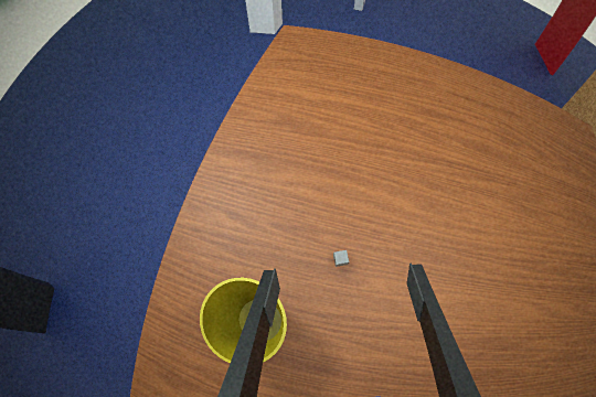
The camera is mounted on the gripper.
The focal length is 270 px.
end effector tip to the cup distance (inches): 8.6
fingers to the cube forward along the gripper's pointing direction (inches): 6.4
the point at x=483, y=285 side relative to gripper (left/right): right
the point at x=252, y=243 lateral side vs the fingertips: left
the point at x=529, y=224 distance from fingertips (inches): 16.9
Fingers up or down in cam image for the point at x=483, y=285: down
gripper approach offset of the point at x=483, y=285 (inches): 5.9
